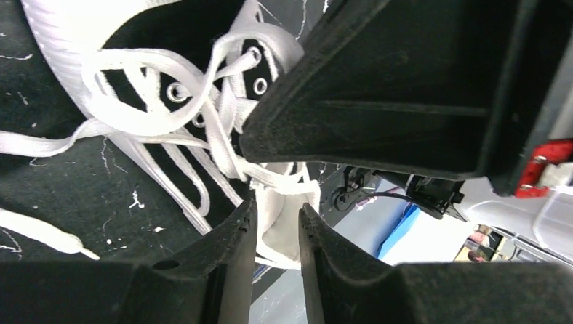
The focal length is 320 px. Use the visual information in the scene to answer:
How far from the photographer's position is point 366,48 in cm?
8.7

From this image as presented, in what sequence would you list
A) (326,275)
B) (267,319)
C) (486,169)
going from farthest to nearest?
(267,319) > (486,169) > (326,275)

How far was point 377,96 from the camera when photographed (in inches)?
3.69

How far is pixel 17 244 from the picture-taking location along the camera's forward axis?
0.515ft

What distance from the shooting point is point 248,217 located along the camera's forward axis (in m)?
0.118

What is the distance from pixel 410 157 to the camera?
10.2 centimetres

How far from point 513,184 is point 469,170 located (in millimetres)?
13

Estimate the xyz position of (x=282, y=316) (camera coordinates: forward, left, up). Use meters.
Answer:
(0.526, 0.007, -0.262)

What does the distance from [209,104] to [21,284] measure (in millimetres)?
106

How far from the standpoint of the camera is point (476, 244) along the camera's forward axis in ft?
9.241

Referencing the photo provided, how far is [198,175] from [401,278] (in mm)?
137

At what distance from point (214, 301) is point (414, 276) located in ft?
0.135

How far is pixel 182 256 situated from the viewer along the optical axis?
3.19 inches

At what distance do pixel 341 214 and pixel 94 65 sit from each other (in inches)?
17.25

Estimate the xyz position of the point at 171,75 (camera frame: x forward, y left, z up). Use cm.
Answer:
(12.5, 4.6, 3.5)

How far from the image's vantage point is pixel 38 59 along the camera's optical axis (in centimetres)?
13.1

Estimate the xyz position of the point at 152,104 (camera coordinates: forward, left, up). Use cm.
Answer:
(13.1, 5.6, 2.4)

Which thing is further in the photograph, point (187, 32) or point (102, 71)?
point (187, 32)

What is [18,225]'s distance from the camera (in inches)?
5.69

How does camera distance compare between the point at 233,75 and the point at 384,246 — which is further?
the point at 384,246

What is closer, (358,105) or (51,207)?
(358,105)

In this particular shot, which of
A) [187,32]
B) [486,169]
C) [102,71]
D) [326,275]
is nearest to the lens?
[326,275]
